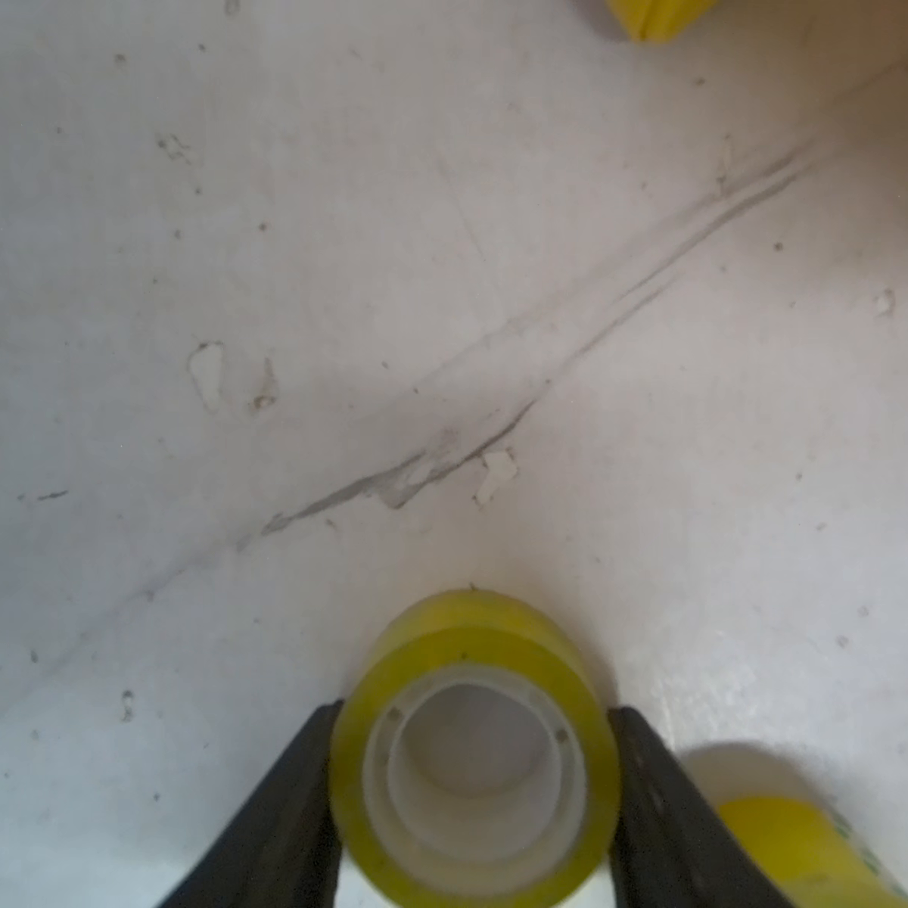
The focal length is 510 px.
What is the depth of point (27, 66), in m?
0.091
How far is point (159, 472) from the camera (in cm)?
9.5
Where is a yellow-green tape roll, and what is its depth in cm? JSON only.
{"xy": [475, 758], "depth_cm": 9.7}
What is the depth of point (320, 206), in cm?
9.2
